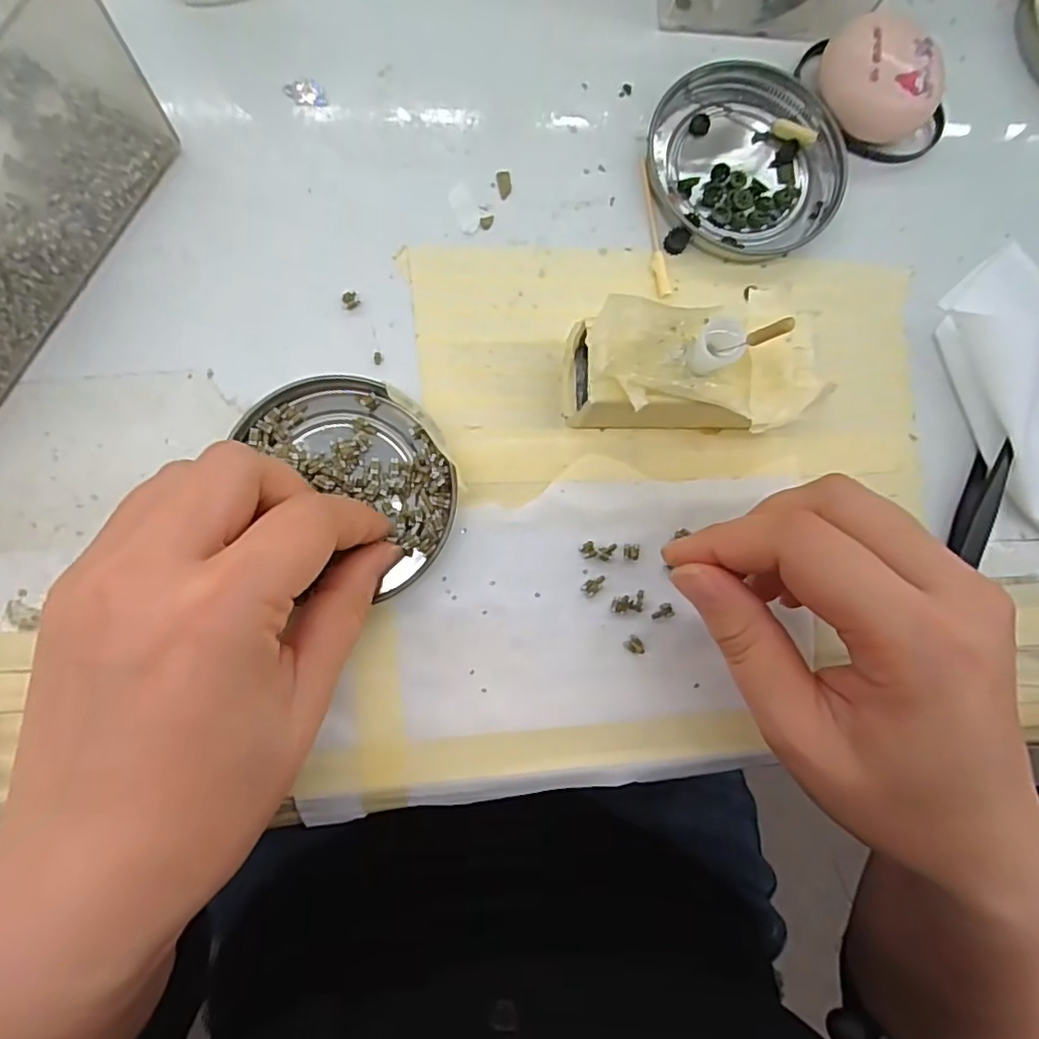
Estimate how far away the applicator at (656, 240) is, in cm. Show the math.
Edge pixels: (641, 159), (669, 297)
Real size ~ 5.5 cm
Size in the image = sqrt((669 - 641)**2 + (297 - 159)**2) = 141 px
Focal length ~ 620 px
Distance from the camera = focal length * real size / size in the image = 620 * 5.5 / 141 = 24.2 cm
